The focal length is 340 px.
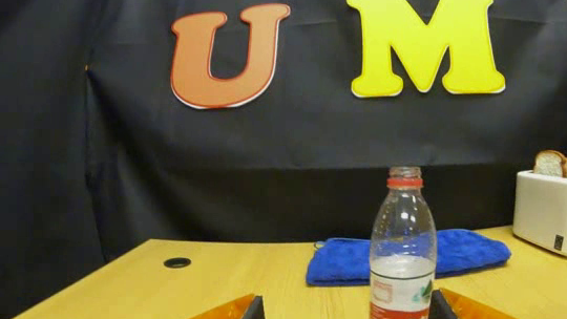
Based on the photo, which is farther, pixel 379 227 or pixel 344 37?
pixel 344 37

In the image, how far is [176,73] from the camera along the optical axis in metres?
0.722

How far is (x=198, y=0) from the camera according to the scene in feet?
2.405

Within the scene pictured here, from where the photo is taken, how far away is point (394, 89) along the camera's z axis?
62.9cm

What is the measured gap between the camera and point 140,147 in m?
0.728

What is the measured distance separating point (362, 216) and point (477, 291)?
316 millimetres

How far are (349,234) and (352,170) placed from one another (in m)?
0.154

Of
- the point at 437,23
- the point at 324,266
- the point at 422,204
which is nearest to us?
the point at 422,204

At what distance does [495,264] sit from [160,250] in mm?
626

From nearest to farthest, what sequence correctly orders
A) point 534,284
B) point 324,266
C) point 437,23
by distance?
1. point 534,284
2. point 324,266
3. point 437,23

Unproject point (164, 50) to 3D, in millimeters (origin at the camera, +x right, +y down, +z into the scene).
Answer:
(-299, -291, 733)

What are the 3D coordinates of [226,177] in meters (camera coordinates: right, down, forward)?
(-0.122, 0.044, 0.697)

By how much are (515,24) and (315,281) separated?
0.740m

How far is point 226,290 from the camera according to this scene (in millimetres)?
449

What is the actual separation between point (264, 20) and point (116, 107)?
16.45 inches

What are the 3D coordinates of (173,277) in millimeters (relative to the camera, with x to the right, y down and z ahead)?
(-188, 215, 496)

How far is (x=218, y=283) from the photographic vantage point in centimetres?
47.3

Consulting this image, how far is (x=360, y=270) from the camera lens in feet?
1.505

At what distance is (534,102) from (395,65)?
32.8 cm

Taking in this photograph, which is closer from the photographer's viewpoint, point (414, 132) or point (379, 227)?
point (379, 227)

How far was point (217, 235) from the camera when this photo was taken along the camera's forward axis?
719mm

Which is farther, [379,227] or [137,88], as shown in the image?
[137,88]

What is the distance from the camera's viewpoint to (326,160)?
65.2 cm
